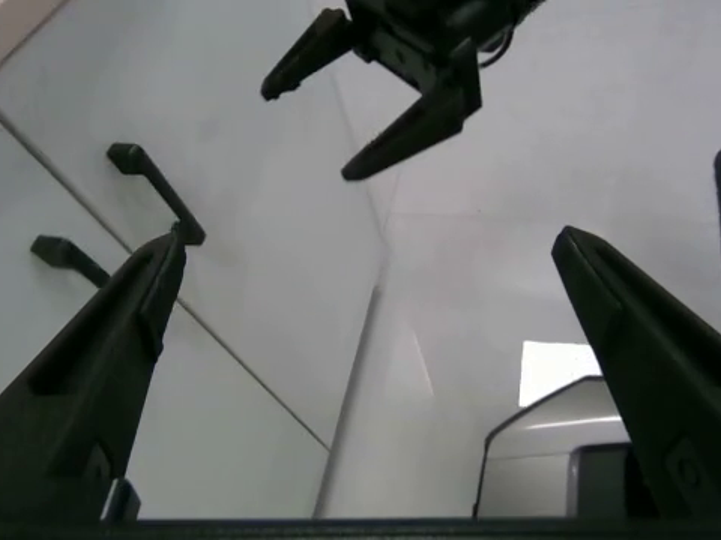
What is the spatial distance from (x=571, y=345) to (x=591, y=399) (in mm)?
297

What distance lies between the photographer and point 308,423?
67.6 centimetres

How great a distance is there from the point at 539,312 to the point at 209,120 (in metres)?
0.691

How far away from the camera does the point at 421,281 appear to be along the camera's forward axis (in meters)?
0.999

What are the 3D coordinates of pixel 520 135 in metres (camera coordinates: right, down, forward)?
(0.368, -0.311, 1.160)

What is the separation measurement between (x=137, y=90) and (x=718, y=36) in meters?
1.400

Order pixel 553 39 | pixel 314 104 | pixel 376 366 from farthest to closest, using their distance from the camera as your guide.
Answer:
1. pixel 553 39
2. pixel 376 366
3. pixel 314 104

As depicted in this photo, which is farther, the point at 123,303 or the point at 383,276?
the point at 383,276

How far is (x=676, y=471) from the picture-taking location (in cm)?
8.7

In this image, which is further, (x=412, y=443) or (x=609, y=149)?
(x=609, y=149)

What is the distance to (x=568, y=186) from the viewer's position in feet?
3.478

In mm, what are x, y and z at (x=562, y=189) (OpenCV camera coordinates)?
(424, -169, 1058)

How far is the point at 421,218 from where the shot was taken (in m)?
1.086

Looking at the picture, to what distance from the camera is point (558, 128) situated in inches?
45.44

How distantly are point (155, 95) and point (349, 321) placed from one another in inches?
19.15

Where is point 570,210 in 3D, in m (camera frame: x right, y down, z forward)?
(0.427, -0.121, 1.027)

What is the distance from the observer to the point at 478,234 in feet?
3.388

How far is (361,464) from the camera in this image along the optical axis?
2.728 feet

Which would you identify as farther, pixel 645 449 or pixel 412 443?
pixel 412 443

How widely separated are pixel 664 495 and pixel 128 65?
418 mm

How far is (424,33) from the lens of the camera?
28.9cm

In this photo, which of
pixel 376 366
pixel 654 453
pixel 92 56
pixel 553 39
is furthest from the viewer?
pixel 553 39

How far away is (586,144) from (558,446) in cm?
76.8
